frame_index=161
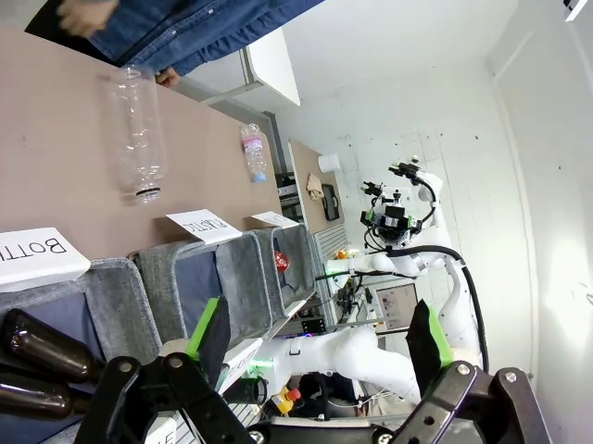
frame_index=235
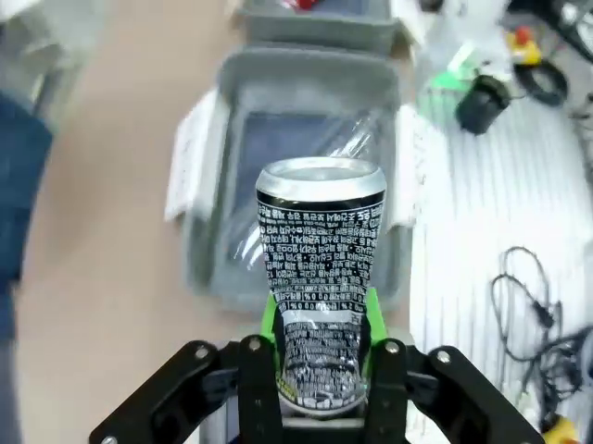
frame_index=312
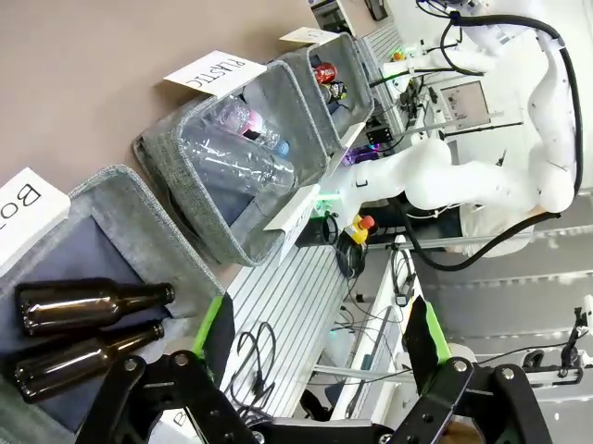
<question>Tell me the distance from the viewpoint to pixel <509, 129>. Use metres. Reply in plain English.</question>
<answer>The depth of pixel <509, 129> is 2.296 m.</answer>
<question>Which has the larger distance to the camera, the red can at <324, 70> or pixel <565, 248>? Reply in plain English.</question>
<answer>In terms of distance to the camera, between the red can at <324, 70> and pixel <565, 248> the larger belongs to pixel <565, 248>.</answer>
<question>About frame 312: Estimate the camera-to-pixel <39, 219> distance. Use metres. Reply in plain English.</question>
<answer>The camera is separated from pixel <39, 219> by 0.230 m.</answer>
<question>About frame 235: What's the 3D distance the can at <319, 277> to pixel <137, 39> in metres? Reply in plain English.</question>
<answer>The estimated distance from pixel <137, 39> to the can at <319, 277> is 0.627 m.</answer>
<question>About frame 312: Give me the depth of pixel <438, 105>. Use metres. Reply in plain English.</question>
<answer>From where the picture was taken, pixel <438, 105> is about 2.133 m away.</answer>
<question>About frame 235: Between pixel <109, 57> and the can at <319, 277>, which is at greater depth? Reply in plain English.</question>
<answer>Out of pixel <109, 57> and the can at <319, 277>, the one further from the camera is pixel <109, 57>.</answer>
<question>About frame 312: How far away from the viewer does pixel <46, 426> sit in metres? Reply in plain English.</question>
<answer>In camera coordinates, pixel <46, 426> has a depth of 0.219 m.</answer>
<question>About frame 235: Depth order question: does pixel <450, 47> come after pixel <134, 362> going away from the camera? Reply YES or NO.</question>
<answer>YES</answer>
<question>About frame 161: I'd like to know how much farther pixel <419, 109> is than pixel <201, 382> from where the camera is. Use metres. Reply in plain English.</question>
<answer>Relative to pixel <201, 382>, pixel <419, 109> is further back by 2.699 m.</answer>
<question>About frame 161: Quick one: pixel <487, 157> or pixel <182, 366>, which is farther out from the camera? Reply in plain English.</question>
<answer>Of pixel <182, 366> and pixel <487, 157>, the camera is farther from pixel <487, 157>.</answer>
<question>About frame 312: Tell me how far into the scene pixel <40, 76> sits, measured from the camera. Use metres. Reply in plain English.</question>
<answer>Pixel <40, 76> is at a depth of 0.289 m.</answer>
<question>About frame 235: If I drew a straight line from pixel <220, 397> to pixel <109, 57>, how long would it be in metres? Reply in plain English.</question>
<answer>The distance separating pixel <220, 397> and pixel <109, 57> is roughly 0.644 m.</answer>
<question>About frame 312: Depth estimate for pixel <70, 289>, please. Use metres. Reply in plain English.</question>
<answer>In camera coordinates, pixel <70, 289> has a depth of 0.282 m.</answer>
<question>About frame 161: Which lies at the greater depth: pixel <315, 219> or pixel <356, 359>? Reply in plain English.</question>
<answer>Between pixel <315, 219> and pixel <356, 359>, the object deeper in the scene is pixel <315, 219>.</answer>
